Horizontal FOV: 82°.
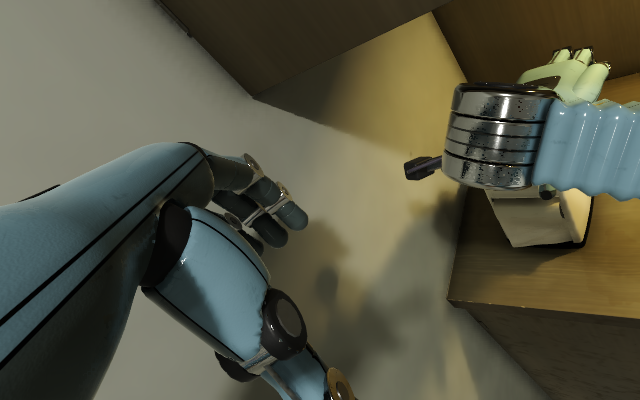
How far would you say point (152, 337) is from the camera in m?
0.285

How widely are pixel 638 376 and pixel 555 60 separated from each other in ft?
2.006

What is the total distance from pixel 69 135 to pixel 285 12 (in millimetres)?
177

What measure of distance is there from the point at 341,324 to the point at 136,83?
1.085ft

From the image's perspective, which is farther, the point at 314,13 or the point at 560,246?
the point at 560,246

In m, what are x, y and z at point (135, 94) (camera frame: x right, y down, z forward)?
(-0.146, -0.083, 0.292)

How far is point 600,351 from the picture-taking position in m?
0.622

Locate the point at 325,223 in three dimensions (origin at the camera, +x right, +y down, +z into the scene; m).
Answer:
(0.007, 0.028, 0.437)

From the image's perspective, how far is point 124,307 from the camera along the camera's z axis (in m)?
0.074

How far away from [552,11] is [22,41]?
73.6 centimetres

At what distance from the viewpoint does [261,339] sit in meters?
0.113

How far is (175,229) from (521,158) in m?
0.226

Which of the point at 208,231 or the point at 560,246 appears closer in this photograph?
the point at 208,231

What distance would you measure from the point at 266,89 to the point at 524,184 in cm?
26.2

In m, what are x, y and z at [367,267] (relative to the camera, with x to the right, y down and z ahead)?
(0.063, 0.089, 0.488)

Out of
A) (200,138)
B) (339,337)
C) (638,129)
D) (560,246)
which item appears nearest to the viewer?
(638,129)

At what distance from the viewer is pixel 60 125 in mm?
254

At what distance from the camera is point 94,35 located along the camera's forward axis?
0.275 m

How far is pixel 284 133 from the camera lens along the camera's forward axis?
0.403m

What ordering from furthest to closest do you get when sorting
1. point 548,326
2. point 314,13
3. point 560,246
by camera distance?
point 548,326 > point 560,246 > point 314,13

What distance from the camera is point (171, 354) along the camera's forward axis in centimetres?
29.5

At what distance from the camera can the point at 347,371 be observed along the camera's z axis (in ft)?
1.449
